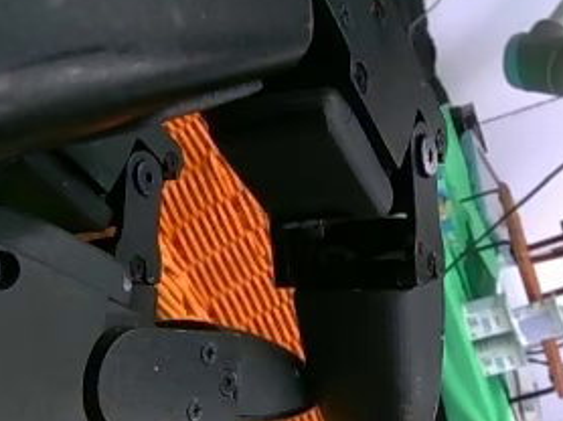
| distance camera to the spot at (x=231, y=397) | 126 mm |
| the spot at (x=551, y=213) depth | 2059 mm |
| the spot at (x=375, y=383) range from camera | 133 mm |
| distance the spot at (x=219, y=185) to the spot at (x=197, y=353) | 325 mm |
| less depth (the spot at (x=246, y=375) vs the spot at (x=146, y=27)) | The spot at (x=146, y=27) |
